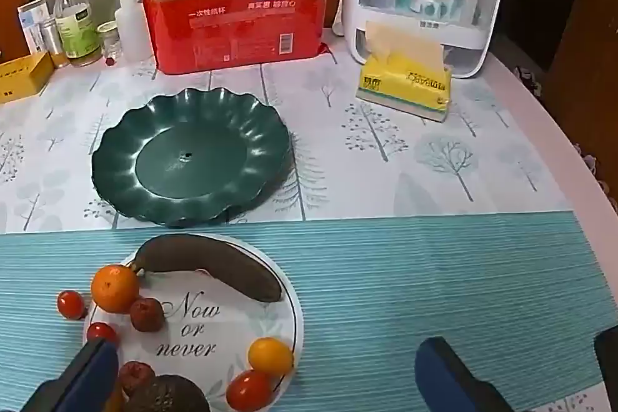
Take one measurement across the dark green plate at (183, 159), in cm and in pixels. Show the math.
Actual size ≈ 24.1 cm
Edge pixels: (92, 180), (288, 133)
Size in the image = √((288 - 92)² + (180 - 133)²) = 202 px
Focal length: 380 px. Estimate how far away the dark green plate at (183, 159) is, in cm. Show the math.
Distance from the camera = focal length × actual size / size in the image = 380 × 24.1 / 202 = 45.3 cm
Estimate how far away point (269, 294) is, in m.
0.331
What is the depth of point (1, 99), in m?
0.591
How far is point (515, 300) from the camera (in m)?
0.332
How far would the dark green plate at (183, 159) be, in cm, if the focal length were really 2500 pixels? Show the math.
Distance from the camera = focal length × actual size / size in the image = 2500 × 24.1 / 202 = 298.3 cm
